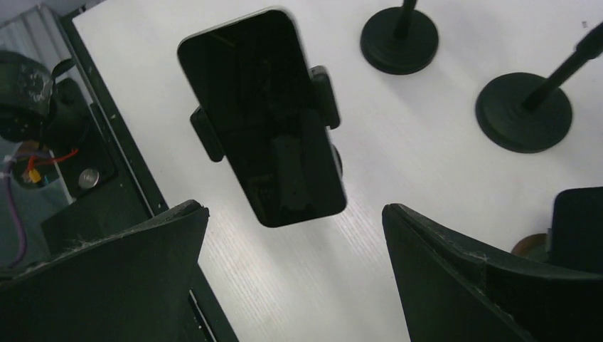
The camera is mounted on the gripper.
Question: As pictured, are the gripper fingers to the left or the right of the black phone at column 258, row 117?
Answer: Right

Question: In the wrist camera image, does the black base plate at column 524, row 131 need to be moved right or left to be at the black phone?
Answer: Left

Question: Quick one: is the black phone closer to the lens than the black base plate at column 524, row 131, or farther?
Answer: Closer

